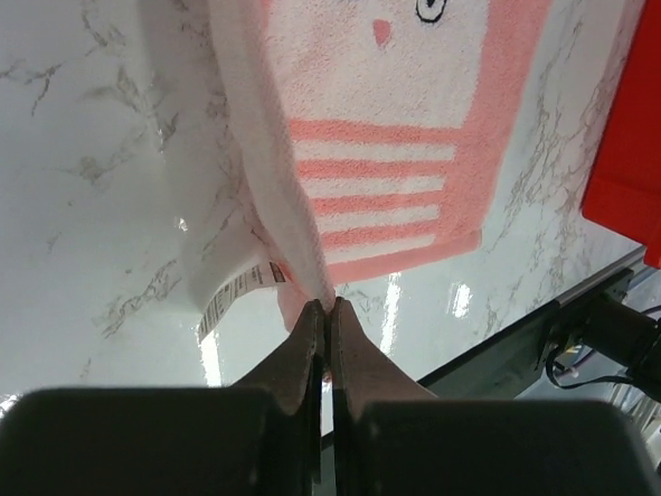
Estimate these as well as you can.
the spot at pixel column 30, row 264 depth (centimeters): 14.6
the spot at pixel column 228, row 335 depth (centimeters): 21.0
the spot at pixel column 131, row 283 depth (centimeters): 17.0
